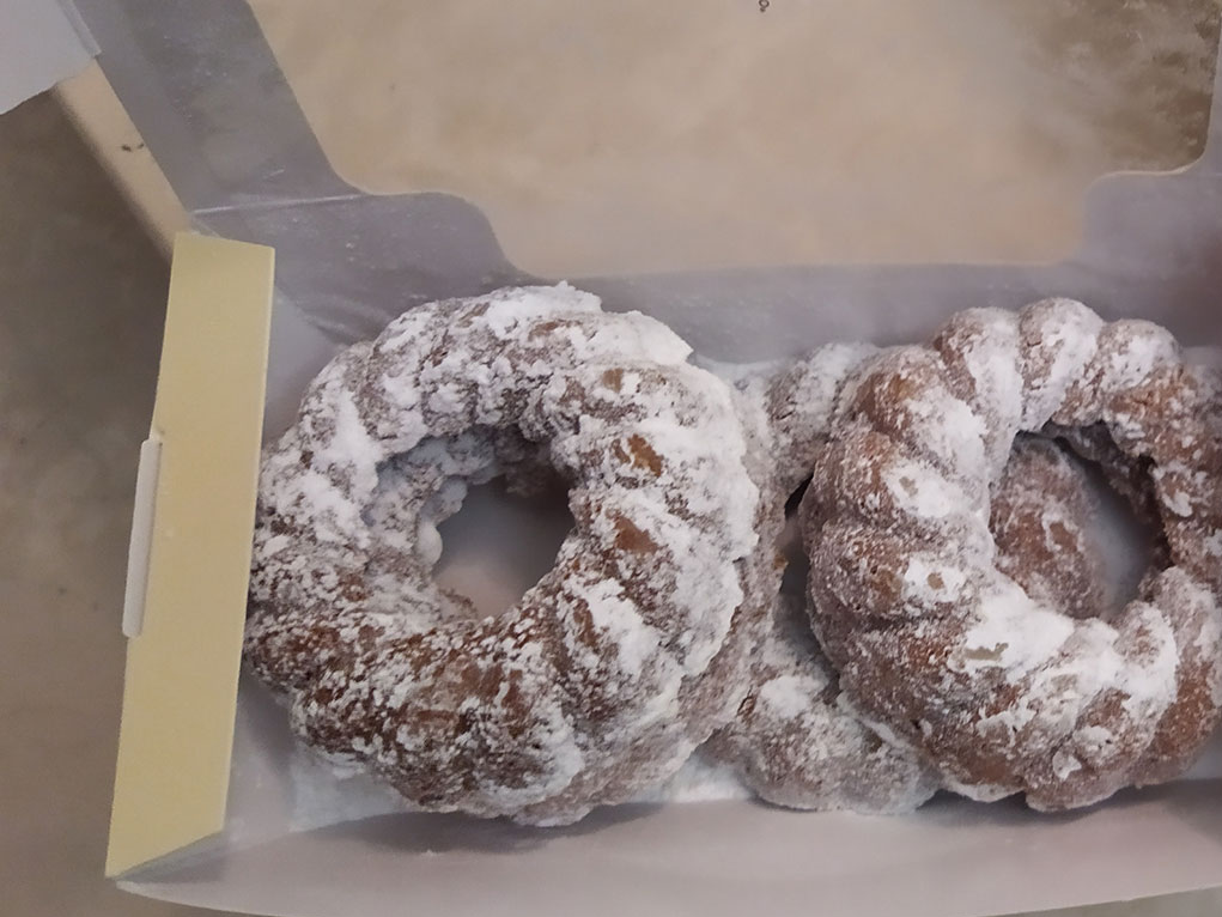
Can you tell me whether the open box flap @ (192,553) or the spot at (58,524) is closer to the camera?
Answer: Should be the open box flap @ (192,553).
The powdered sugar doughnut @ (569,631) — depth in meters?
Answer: Around 0.294 m.
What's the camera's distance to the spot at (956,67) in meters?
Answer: Looks like 0.342 m.
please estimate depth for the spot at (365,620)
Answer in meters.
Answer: The spot at (365,620) sits about 0.312 m away.
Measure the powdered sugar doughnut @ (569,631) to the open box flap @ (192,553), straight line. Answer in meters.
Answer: Roughly 0.068 m.
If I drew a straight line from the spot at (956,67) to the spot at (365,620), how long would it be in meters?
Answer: Looks like 0.161 m.
